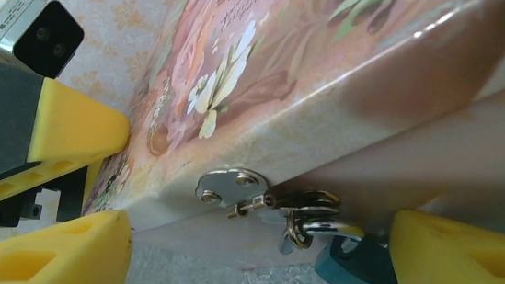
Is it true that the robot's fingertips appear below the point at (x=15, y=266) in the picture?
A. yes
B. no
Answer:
B. no
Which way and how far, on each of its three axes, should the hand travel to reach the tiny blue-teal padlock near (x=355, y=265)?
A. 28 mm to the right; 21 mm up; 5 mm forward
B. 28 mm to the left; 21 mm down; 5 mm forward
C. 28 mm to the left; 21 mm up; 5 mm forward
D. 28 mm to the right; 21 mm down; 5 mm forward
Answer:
D. 28 mm to the right; 21 mm down; 5 mm forward
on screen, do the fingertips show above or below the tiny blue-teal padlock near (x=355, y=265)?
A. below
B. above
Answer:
B. above
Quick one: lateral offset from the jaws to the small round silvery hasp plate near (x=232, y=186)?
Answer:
6 mm to the left
